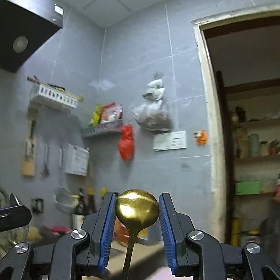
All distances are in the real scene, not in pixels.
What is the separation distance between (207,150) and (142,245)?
21.02 inches

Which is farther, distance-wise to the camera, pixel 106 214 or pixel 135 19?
pixel 135 19

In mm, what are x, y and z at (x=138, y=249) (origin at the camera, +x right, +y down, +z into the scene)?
(-4, 482, 749)

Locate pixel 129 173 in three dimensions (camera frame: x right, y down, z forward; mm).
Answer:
(-58, 188, 1052)

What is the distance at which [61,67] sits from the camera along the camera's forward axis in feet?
3.557

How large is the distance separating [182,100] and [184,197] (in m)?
0.483

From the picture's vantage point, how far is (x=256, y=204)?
168.7 cm

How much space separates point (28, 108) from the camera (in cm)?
87.7

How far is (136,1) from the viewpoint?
1.189 meters

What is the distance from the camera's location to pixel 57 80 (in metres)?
1.058

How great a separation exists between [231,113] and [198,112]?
1.393m

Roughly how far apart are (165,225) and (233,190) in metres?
1.841

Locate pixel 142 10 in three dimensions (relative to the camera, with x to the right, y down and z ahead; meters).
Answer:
(0.030, -1.029, 1.268)

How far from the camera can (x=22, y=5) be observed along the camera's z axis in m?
0.420

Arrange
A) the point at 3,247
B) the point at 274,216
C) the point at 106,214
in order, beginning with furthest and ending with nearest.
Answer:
the point at 274,216 > the point at 3,247 > the point at 106,214

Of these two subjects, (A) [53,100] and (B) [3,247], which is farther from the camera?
(A) [53,100]

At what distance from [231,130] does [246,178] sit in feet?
1.813

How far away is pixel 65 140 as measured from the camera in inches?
42.01

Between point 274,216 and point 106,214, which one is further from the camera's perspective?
point 274,216

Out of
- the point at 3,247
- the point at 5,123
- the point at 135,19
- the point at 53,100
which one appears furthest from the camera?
the point at 135,19

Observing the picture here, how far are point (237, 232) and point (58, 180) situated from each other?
5.258 feet

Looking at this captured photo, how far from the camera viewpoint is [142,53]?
3.860 feet

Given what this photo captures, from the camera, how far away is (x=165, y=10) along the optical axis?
3.750 feet
